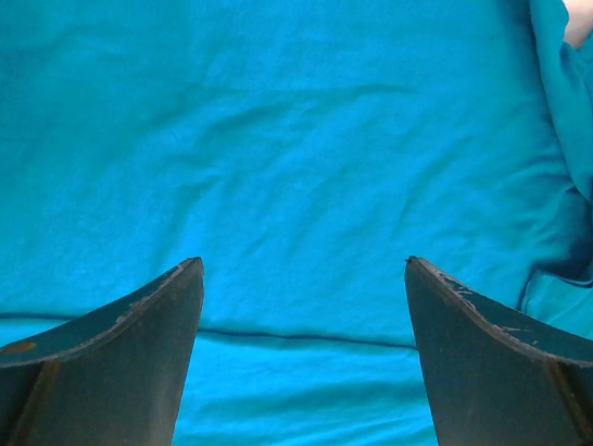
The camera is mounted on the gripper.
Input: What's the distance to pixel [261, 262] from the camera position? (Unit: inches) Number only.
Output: 9.3
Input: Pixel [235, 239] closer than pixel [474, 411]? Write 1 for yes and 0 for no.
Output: 0
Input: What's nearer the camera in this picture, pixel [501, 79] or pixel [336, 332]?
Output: pixel [501, 79]
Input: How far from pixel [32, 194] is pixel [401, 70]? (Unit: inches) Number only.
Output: 7.4
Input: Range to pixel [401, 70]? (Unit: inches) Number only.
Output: 8.3
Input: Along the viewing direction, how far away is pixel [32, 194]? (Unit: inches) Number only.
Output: 7.9
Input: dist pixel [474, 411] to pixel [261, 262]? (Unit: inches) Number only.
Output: 6.2
